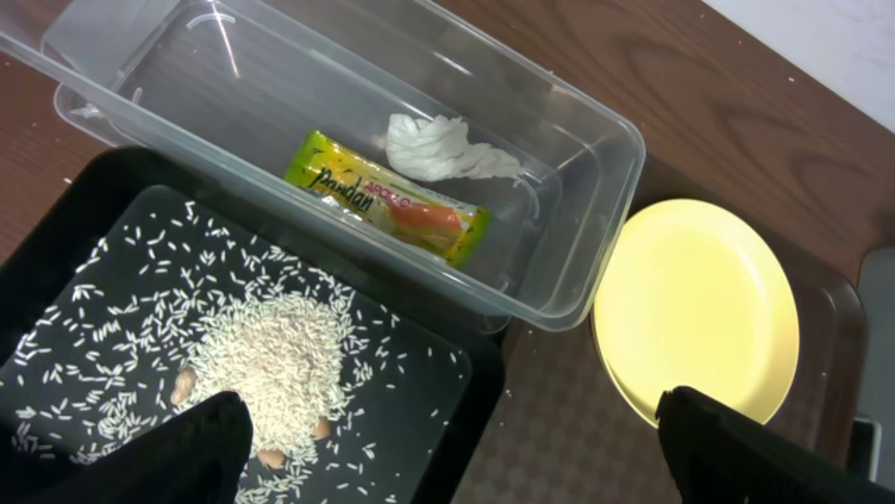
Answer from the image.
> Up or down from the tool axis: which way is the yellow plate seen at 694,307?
It's down in the gripper's frame.
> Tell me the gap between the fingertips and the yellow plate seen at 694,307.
Something like 335 mm.
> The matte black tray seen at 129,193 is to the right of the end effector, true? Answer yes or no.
no
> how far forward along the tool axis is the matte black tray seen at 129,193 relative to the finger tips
198 mm.
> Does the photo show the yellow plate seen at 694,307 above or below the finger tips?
In the photo, the yellow plate seen at 694,307 is above the finger tips.
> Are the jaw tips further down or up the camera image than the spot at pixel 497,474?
The jaw tips are further up in the camera image.
